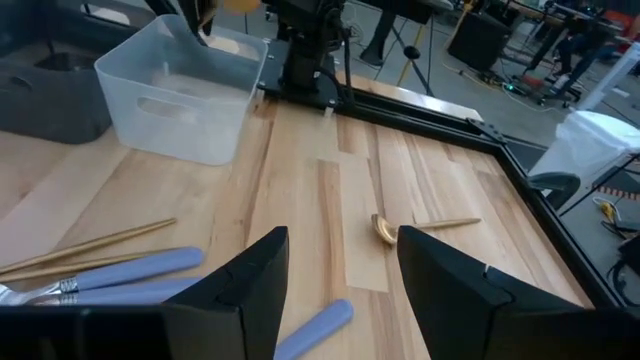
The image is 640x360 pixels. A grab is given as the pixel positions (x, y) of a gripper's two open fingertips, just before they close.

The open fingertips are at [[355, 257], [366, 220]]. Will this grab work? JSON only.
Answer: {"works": false, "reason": "slips"}

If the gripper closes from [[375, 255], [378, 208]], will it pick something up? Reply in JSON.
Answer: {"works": true}

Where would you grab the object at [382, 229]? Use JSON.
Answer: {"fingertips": [[360, 224], [397, 238]]}

